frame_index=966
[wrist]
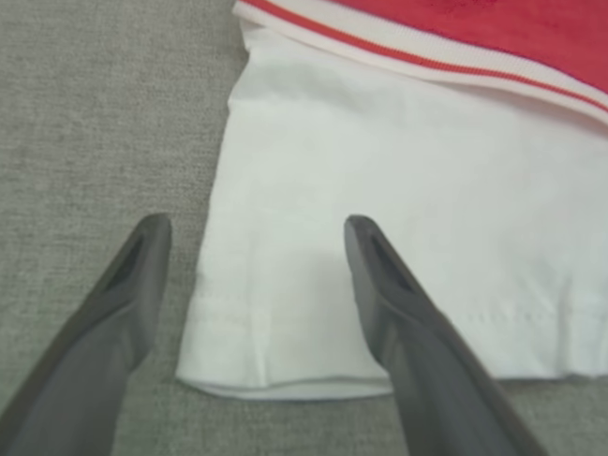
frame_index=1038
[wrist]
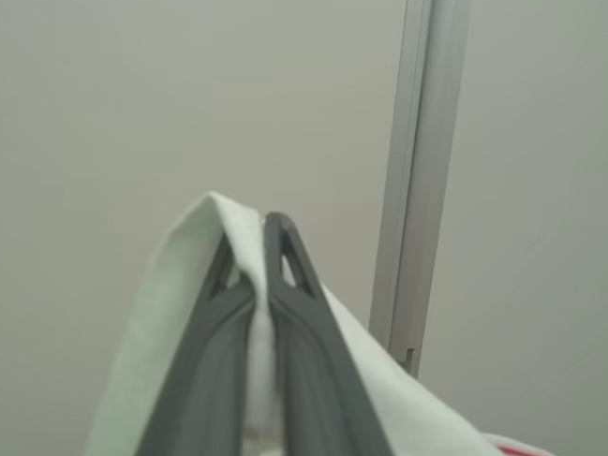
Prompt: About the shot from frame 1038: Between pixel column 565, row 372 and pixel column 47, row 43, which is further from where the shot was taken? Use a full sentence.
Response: From the camera's viewpoint, the farther of pixel column 47, row 43 and pixel column 565, row 372 is pixel column 565, row 372.

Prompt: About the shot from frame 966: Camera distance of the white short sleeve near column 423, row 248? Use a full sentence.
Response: The estimated depth of the white short sleeve near column 423, row 248 from the camera is 12.5 centimeters.

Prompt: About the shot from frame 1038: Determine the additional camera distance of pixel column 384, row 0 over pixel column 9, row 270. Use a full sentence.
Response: From the camera, pixel column 384, row 0 is more distant than pixel column 9, row 270 by 5.8 centimeters.

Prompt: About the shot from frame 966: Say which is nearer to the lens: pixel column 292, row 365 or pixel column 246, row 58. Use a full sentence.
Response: Measured from the camera, the closer of pixel column 292, row 365 and pixel column 246, row 58 is pixel column 292, row 365.

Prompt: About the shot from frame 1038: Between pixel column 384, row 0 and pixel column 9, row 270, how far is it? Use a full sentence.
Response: The straight-line distance between pixel column 9, row 270 and pixel column 384, row 0 is 41.4 centimeters.

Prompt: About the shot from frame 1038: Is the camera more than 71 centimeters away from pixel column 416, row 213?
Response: Nope.

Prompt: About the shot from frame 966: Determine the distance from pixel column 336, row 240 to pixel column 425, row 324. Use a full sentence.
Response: Measured in 3D, the distance from pixel column 336, row 240 to pixel column 425, row 324 is 4.6 centimeters.

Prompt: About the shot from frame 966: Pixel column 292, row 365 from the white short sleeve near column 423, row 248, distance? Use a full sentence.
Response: The segment joining pixel column 292, row 365 and the white short sleeve near column 423, row 248 has a length of 4.8 centimeters.

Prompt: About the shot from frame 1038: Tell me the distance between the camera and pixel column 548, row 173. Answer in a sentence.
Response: The distance from the camera to pixel column 548, row 173 comes out to 51.0 centimeters.

